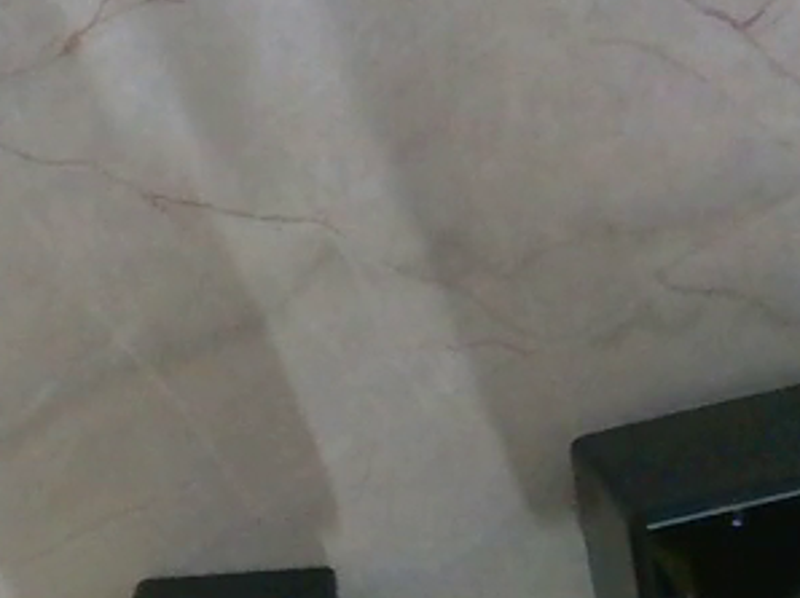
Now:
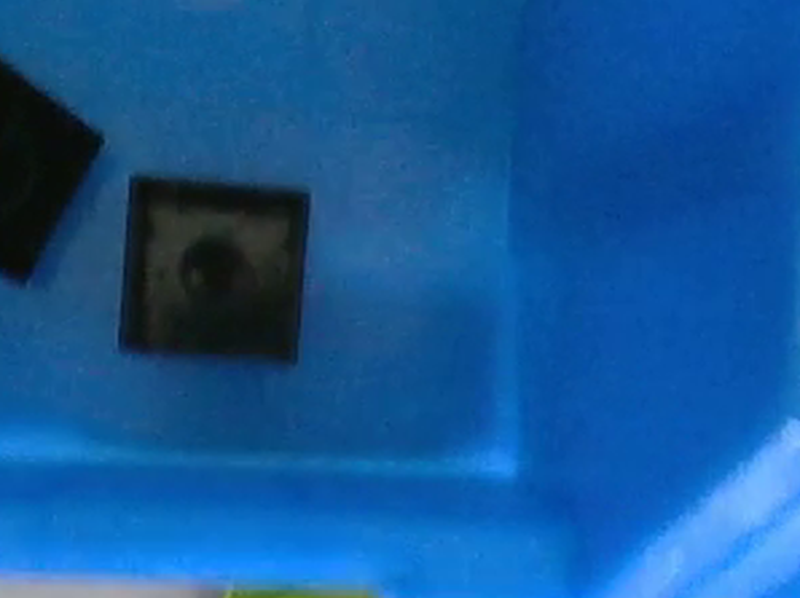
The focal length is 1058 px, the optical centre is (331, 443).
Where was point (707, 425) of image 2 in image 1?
out of view
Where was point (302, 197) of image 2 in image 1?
out of view
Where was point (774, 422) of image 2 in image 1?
out of view
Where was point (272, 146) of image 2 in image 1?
out of view
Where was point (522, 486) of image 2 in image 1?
out of view
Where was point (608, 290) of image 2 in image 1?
out of view
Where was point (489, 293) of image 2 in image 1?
out of view
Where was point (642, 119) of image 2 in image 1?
out of view
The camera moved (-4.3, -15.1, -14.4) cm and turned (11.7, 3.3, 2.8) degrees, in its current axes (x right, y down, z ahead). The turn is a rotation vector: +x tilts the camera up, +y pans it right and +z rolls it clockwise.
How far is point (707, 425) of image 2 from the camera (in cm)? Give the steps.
Same point in image 1: out of view, so can't triangulate
Depth by eye: about 12.6 cm
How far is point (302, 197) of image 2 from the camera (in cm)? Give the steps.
Same point in image 1: out of view, so can't triangulate
Depth by eye: about 18.6 cm
